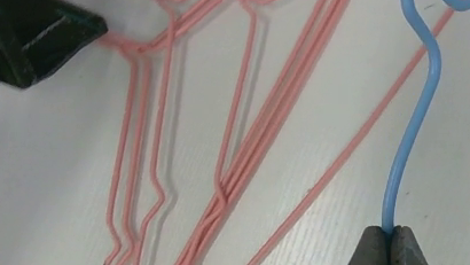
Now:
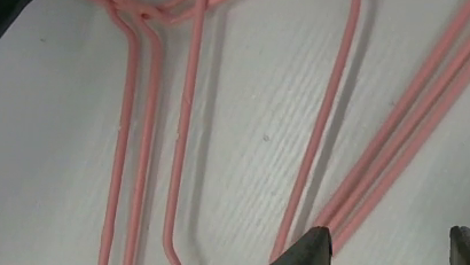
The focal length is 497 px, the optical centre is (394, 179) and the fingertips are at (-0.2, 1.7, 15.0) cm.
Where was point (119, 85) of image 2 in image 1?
[125, 92]
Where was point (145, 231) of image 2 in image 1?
[139, 173]
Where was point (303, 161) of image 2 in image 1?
[228, 121]
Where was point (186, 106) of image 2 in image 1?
[163, 96]
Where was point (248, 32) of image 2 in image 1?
[197, 50]
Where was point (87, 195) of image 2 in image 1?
[104, 158]
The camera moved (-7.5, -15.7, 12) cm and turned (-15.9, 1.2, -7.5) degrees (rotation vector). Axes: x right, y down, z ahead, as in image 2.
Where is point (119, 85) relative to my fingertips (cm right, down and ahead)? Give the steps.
In image 1: (125, 92)
Lens distortion: small
Without the rotation = (125, 92) rotated by (15.9, -1.2, 7.5) degrees = (107, -105)
Shift in y = -105 - 85 = -190 px
Pixels from centre = -105 - 179 = -284 px
Depth = (focal length * move down - pixels from centre * move ahead) / shift = (497 * (-15.7) - (-284) * 12) / (-190) = (-7802.9 - (-3408)) / (-190) = -4394.9 / (-190) = 23.1 cm
Right of the camera = (x - centre x) * depth / focal length = (119 - 394) * 23.1 / 497 = -12.8 cm
Down from the camera = (y - centre y) * depth / focal length = (85 - 179) * 23.1 / 497 = -4.4 cm
Offset = (right, down, depth) - fingertips = (-12.8, -4.4, 23.1) - (-0.2, 1.7, 15.0) = (-12.6, -6.1, 8.1) cm
Between the fingers? no
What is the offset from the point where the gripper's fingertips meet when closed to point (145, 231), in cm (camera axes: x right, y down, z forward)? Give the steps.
In image 1: (139, 173)
Lens distortion: small
Without the rotation = (139, 173) rotated by (15.9, -1.2, 7.5) degrees = (124, -7)
Shift in y = -7 - 231 = -238 px
Pixels from centre = -7 - 179 = -186 px
Depth = (focal length * move down - pixels from centre * move ahead) / shift = (497 * (-15.7) - (-186) * 12) / (-238) = (-7802.9 - (-2232)) / (-238) = -5570.9 / (-238) = 23.4 cm
Right of the camera = (x - centre x) * depth / focal length = (145 - 394) * 23.4 / 497 = -11.7 cm
Down from the camera = (y - centre y) * depth / focal length = (231 - 179) * 23.4 / 497 = 2.4 cm
Offset = (right, down, depth) - fingertips = (-11.7, 2.4, 23.4) - (-0.2, 1.7, 15.0) = (-11.5, 0.7, 8.4) cm
Between the fingers? no
